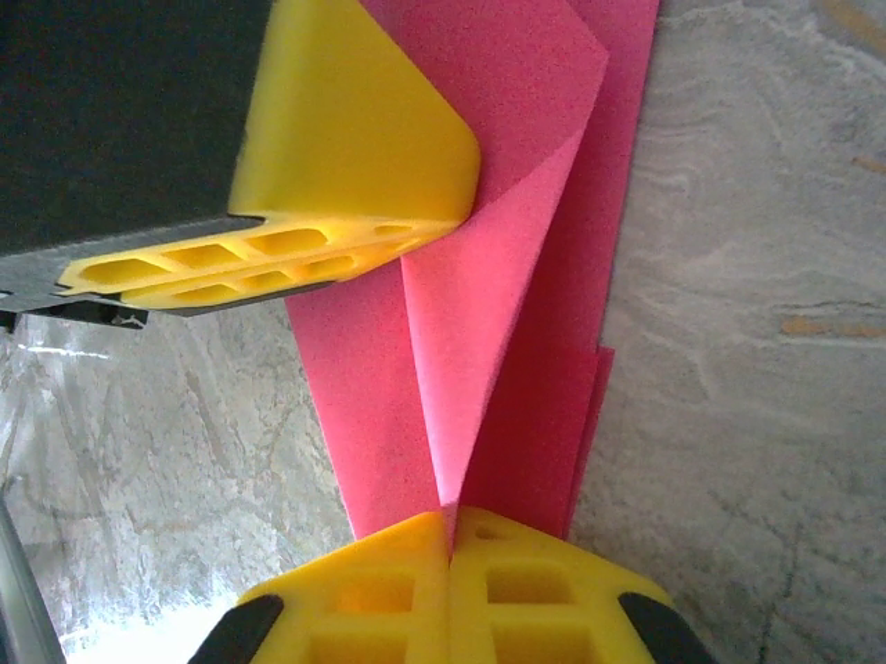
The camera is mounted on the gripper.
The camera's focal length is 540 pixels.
From fingertips to the paper at (447,411), what's the distance?
Options: 4.4 cm | 2.2 cm
Answer: 2.2 cm
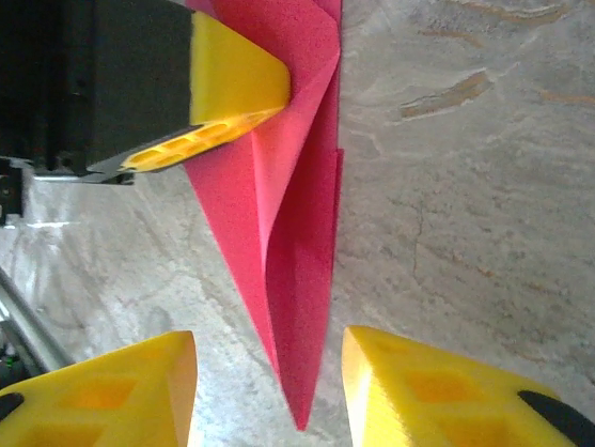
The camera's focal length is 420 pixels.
From fingertips to the paper at (267,189), what's the distance?
Options: 6.8 cm | 14.3 cm | 3.3 cm | 1.6 cm
Answer: 6.8 cm
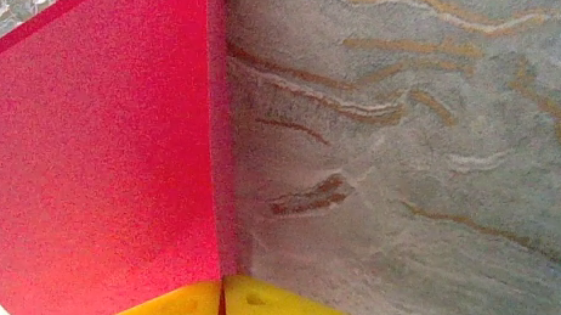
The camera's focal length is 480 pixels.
From fingertips to the paper at (63,163), what's the distance?
Options: 5.3 cm | 7.6 cm | 3.7 cm
Answer: 5.3 cm
